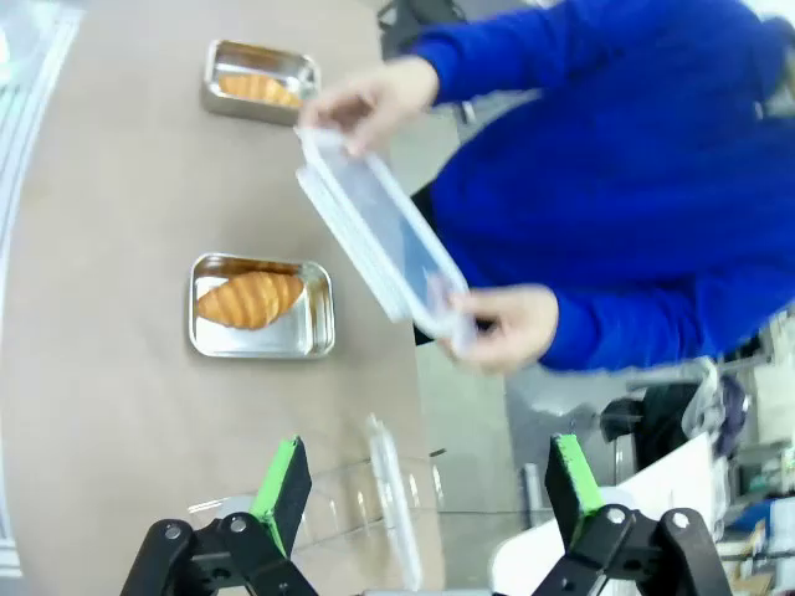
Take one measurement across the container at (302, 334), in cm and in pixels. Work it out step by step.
Physical span: about 18.9 cm
Opposite edges: (189, 304), (332, 308)
Span in pixels = sqrt((332 - 189)^2 + (308 - 304)^2) = 143 px
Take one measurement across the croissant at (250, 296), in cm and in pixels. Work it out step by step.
Physical span: about 7.3 cm
Opposite edges: (250, 272), (250, 329)
Span in pixels = 329 - 272 = 57 px
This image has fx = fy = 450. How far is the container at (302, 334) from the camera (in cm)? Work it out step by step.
Depth = focal length * physical span / span in pixels = 450 * 18.9 / 143 = 59.5 cm
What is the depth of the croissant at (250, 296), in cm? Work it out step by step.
Depth = focal length * physical span / span in pixels = 450 * 7.3 / 57 = 57.6 cm
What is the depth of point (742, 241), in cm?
39.6
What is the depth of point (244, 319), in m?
0.546
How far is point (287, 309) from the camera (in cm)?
59.0
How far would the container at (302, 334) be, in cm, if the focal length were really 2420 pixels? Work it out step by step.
Depth = focal length * physical span / span in pixels = 2420 * 18.9 / 143 = 319.8 cm
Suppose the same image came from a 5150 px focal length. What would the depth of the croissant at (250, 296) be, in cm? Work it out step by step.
Depth = focal length * physical span / span in pixels = 5150 * 7.3 / 57 = 659.6 cm
